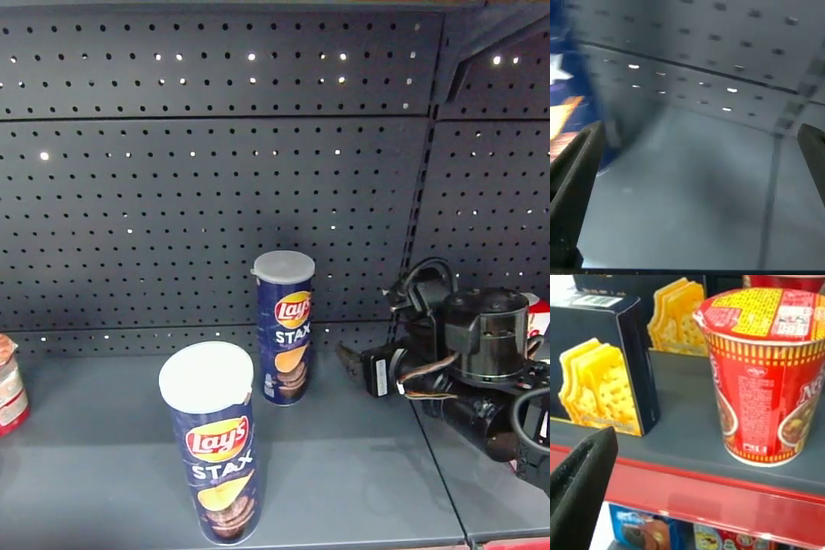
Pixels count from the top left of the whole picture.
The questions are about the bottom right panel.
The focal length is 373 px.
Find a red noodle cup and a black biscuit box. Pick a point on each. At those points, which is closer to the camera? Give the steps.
Red noodle cup: at (768, 373), depth ≈ 20.9 cm
Black biscuit box: at (555, 361), depth ≈ 27.2 cm
Depths: 20.9 < 27.2
Closer: red noodle cup
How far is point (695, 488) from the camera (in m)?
0.27
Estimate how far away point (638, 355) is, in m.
0.26
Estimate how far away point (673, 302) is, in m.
0.37
